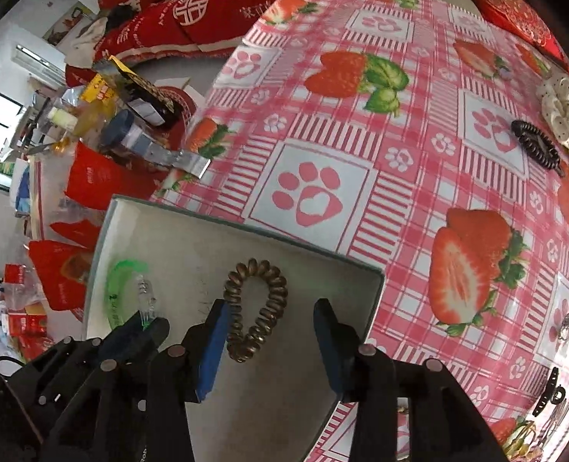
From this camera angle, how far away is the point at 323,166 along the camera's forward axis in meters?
0.155

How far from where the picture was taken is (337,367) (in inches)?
2.94

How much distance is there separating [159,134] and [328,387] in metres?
0.567

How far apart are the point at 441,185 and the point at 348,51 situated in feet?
0.513

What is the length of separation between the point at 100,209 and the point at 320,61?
1.182ft

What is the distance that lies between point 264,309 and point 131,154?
0.455 metres

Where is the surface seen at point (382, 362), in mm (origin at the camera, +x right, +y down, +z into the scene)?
(37, 47, 71)

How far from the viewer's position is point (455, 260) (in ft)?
0.388

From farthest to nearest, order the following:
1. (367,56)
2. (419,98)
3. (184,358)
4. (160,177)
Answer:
(160,177) → (367,56) → (419,98) → (184,358)

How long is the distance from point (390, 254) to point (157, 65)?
6.010 feet

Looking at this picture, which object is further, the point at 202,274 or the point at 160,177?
the point at 160,177

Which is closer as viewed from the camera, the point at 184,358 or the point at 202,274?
the point at 184,358

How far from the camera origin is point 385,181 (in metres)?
0.141

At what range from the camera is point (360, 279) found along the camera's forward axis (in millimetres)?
122

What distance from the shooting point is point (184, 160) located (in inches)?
7.35

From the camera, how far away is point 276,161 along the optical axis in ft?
0.545

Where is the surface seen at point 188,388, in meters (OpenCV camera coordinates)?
(-0.032, 0.052, 0.061)

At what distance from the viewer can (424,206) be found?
131 millimetres

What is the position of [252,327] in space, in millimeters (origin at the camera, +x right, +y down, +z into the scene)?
(-19, 57, 131)

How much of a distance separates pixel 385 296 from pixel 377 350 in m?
0.054

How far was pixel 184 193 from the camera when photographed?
18.7cm

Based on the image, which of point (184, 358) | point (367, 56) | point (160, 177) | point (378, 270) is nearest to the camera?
point (184, 358)

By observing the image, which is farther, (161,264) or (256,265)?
(161,264)
